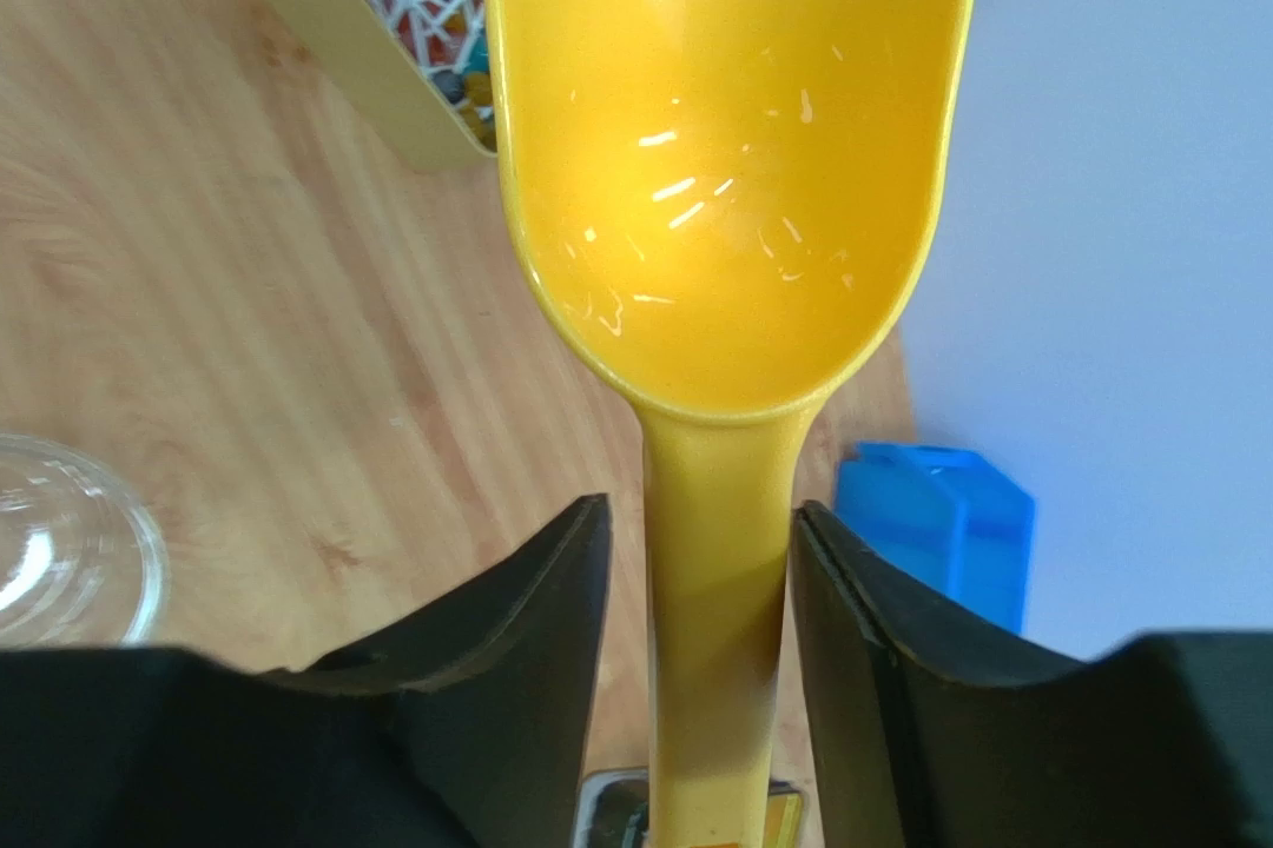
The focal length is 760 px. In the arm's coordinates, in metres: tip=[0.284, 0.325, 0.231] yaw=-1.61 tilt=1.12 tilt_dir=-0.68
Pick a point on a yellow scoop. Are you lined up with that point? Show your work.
Yellow scoop: at (727, 125)
Spot straight below the gripper: (263, 443)
Error right in the picture ≈ -0.026 m (measured in the arm's xy plane; from this camera angle, the point appears right of the landing spot)
Error up in the picture ≈ 0.062 m
Picture right, in the arm's axes = (cos(yaw), sin(yaw)) = (cos(-1.61), sin(-1.61)) = (-0.039, -0.999)
Picture up, in the arm's axes = (-sin(yaw), cos(yaw)) = (0.999, -0.039)
Move = error right × picture right + error up × picture up = -0.026 × (-0.039, -0.999) + 0.062 × (0.999, -0.039) = (0.063, 0.024) m
New position = tip + move = (0.284, 0.325) + (0.063, 0.024) = (0.347, 0.349) m
Length of the move = √(0.063² + 0.024²) = 0.067 m
Lined up (within 0.02 m)? 0.067 ≥ 0.02, so no
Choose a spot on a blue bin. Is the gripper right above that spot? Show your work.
Blue bin: at (931, 504)
Spot straight below the gripper: (263, 443)
Error right in the picture ≈ 0.410 m
Error up in the picture ≈ -0.074 m
Picture right, in the arm's axes = (cos(yaw), sin(yaw)) = (cos(-1.61), sin(-1.61)) = (-0.039, -0.999)
Picture up, in the arm's axes = (-sin(yaw), cos(yaw)) = (0.999, -0.039)
Move = error right × picture right + error up × picture up = 0.410 × (-0.039, -0.999) + (-0.074) × (0.999, -0.039) = (-0.090, -0.407) m
New position = tip + move = (0.284, 0.325) + (-0.090, -0.407) = (0.194, -0.082) m
Length of the move = √((-0.090)² + (-0.407)²) = 0.417 m
Lined up (within 0.02 m)? 0.417 ≥ 0.02, so no
